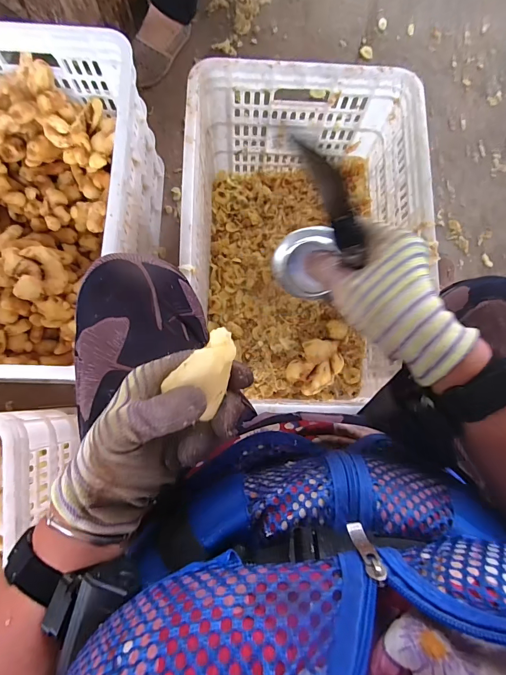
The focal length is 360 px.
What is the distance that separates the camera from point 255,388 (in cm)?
72.0

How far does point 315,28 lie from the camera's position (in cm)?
87.9

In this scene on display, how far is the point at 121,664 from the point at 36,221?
69.6 cm

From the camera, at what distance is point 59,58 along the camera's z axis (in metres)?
0.58

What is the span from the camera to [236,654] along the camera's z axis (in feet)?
0.50

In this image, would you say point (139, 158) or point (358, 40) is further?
point (358, 40)

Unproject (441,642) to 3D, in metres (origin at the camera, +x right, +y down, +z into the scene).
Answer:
(0.072, 0.118, 0.140)

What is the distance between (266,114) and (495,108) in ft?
1.99

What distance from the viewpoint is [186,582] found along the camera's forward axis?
0.602 ft

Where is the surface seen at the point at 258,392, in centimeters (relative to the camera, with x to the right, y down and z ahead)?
(1.1, 11.0, 72.1)

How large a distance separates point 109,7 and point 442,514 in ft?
3.51

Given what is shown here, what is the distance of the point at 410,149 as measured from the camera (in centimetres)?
55.2

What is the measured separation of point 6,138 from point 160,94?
39.9 centimetres

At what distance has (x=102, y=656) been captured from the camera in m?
0.17

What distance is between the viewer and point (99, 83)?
620 mm

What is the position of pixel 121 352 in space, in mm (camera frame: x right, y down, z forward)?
(-118, 13, 326)

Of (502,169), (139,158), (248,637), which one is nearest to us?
(248,637)

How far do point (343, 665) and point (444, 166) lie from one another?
0.97 metres

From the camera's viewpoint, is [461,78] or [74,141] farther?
[461,78]

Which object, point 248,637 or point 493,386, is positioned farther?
point 493,386

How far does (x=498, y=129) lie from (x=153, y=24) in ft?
2.71

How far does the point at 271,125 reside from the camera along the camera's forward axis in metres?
0.65

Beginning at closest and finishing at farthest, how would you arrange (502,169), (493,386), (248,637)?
(248,637), (493,386), (502,169)
